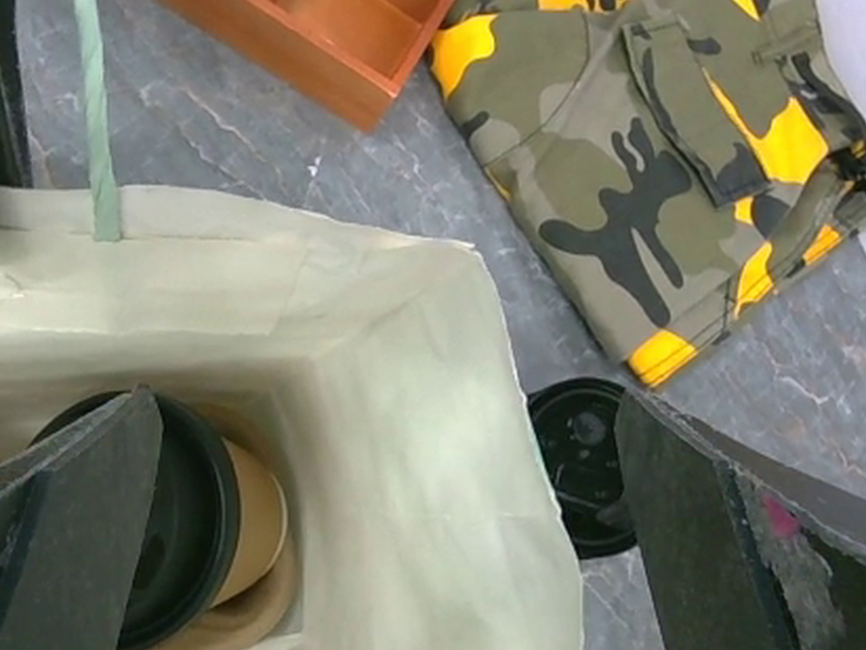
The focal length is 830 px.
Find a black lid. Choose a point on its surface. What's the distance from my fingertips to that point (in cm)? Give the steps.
Where the fingertips would meet: pixel (387, 415), depth ~ 14.9 cm
Black lid: pixel (572, 413), depth ~ 43.4 cm
Ahead = object depth - fingertip depth = 43.4 - 14.9 = 28.5 cm
Right of the fingertips ~ 9.4 cm
Down from the fingertips ~ 3.9 cm
Straight-line distance = sqrt(ahead**2 + right**2 + down**2) = sqrt(28.5**2 + 9.4**2 + 3.9**2) = 30.3 cm
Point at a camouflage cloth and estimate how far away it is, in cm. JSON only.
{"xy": [665, 129], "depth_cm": 51.2}
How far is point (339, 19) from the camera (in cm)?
49.4
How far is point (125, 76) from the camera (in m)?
0.441
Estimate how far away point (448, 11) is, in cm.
49.8
